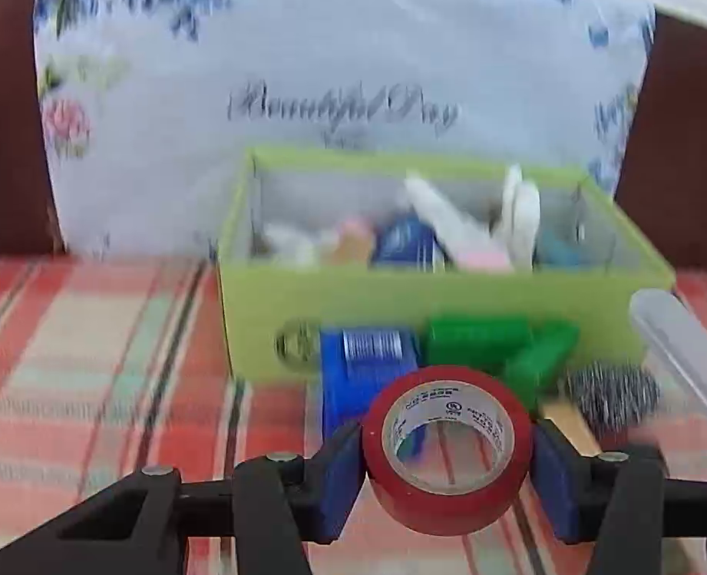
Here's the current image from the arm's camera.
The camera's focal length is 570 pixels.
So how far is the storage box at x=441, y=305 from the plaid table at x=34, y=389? roughly 26.5 cm
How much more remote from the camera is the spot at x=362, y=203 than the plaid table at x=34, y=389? roughly 12.5 cm
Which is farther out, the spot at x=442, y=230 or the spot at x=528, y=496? the spot at x=442, y=230
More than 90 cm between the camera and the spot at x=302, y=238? nope
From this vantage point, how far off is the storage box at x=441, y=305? roughly 31.9 cm
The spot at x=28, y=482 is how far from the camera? roughly 27.1 cm
